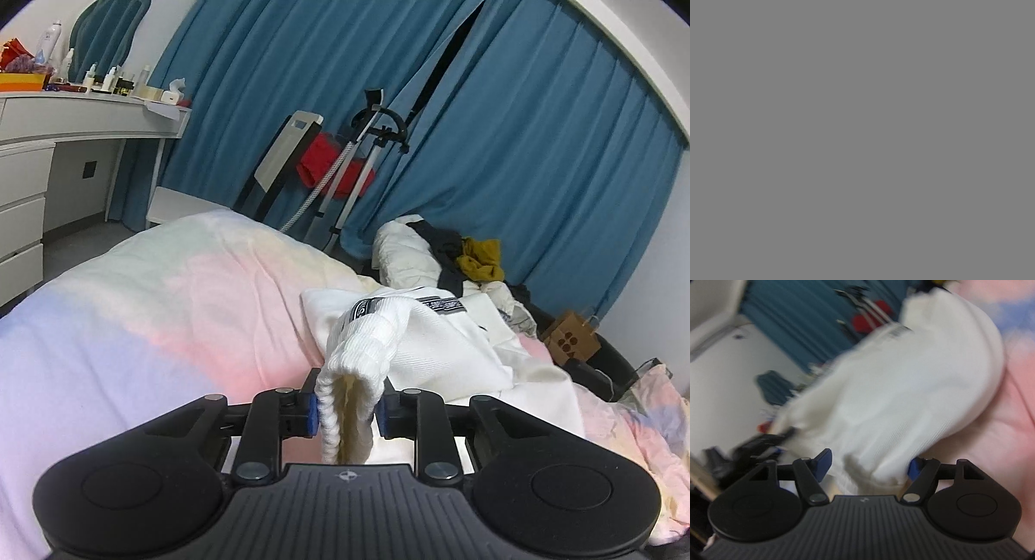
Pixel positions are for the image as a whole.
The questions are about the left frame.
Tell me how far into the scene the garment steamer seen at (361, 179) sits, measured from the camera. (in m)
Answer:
That's 1.31 m.
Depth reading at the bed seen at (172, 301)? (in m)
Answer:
Close to 0.32 m.
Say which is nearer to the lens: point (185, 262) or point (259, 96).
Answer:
Looks like point (185, 262).
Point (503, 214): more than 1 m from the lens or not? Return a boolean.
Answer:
true
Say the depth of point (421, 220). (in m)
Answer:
It's about 1.54 m away.
